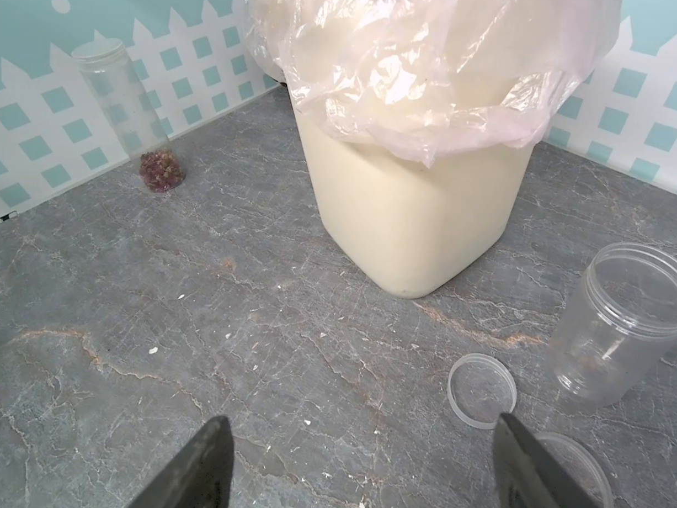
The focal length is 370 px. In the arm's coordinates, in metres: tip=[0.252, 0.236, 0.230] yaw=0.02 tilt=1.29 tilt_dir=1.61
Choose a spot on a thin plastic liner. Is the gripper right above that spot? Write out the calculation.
Thin plastic liner: at (445, 38)
Spot straight below the gripper: below the picture
Offset right in the picture ≈ 0.039 m
Offset up in the picture ≈ 0.150 m
Picture right, in the arm's axes = (cos(yaw), sin(yaw)) = (cos(0.02), sin(0.02)) = (1.000, 0.020)
Picture up, in the arm's axes = (-sin(yaw), cos(yaw)) = (-0.020, 1.000)
Move = offset right × picture right + offset up × picture up = 0.039 × (1.000, 0.020) + 0.150 × (-0.020, 1.000) = (0.036, 0.151) m
New position = tip + move = (0.252, 0.236) + (0.036, 0.151) = (0.288, 0.387) m
Length of the move = √(0.036² + 0.151²) = 0.155 m
Lined up (within 0.02 m)? 0.155 ≥ 0.02, so no
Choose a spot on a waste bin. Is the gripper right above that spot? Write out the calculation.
Waste bin: at (416, 200)
Spot straight below the gripper: below the picture
Offset right in the picture ≈ 0.032 m
Offset up in the picture ≈ 0.185 m
Picture right, in the arm's axes = (cos(yaw), sin(yaw)) = (cos(0.02), sin(0.02)) = (1.000, 0.020)
Picture up, in the arm's axes = (-sin(yaw), cos(yaw)) = (-0.020, 1.000)
Move = offset right × picture right + offset up × picture up = 0.032 × (1.000, 0.020) + 0.185 × (-0.020, 1.000) = (0.028, 0.186) m
New position = tip + move = (0.252, 0.236) + (0.028, 0.186) = (0.280, 0.422) m
Length of the move = √(0.028² + 0.186²) = 0.188 m
Lined up (within 0.02 m)? 0.188 ≥ 0.02, so no
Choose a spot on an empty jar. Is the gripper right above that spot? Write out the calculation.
Empty jar: at (623, 331)
Spot straight below the gripper: below the picture
Offset right in the picture ≈ 0.156 m
Offset up in the picture ≈ 0.100 m
Picture right, in the arm's axes = (cos(yaw), sin(yaw)) = (cos(0.02), sin(0.02)) = (1.000, 0.020)
Picture up, in the arm's axes = (-sin(yaw), cos(yaw)) = (-0.020, 1.000)
Move = offset right × picture right + offset up × picture up = 0.156 × (1.000, 0.020) + 0.100 × (-0.020, 1.000) = (0.154, 0.103) m
New position = tip + move = (0.252, 0.236) + (0.154, 0.103) = (0.406, 0.339) m
Length of the move = √(0.154² + 0.103²) = 0.185 m
Lined up (within 0.02 m)? 0.185 ≥ 0.02, so no
